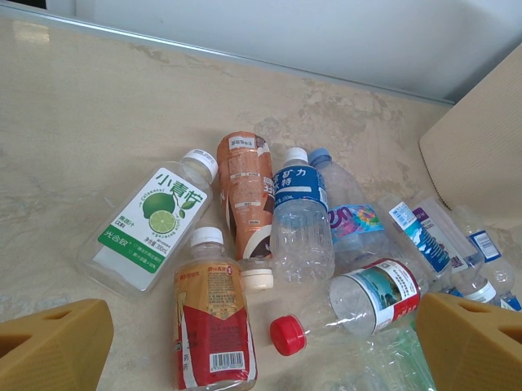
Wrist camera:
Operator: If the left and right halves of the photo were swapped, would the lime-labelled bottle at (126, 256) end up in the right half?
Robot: yes
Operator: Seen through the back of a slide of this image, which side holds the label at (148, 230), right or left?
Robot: right
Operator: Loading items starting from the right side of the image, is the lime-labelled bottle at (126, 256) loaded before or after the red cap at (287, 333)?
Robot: after
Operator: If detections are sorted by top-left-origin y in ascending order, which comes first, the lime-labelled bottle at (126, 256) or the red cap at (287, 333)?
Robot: the lime-labelled bottle
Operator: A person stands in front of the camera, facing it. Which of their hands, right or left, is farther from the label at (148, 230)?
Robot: left
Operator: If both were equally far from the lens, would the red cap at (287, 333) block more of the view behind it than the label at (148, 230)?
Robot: no
